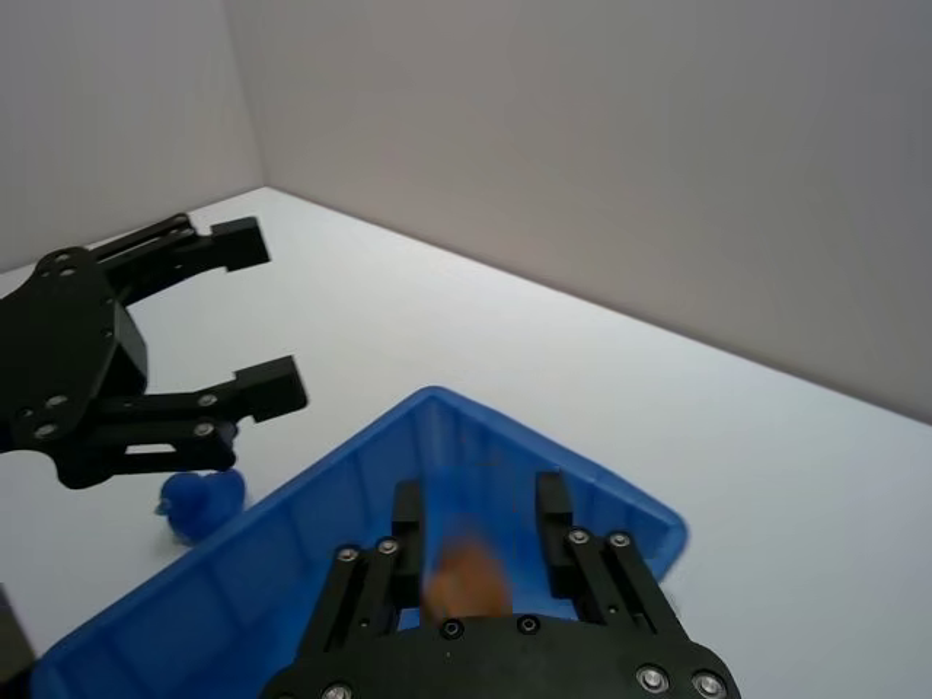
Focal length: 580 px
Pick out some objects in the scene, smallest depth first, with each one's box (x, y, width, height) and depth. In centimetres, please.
1. blue plastic bin: [32, 387, 655, 312], 29.7 cm
2. blue rubber duck: [156, 469, 90, 77], 34.5 cm

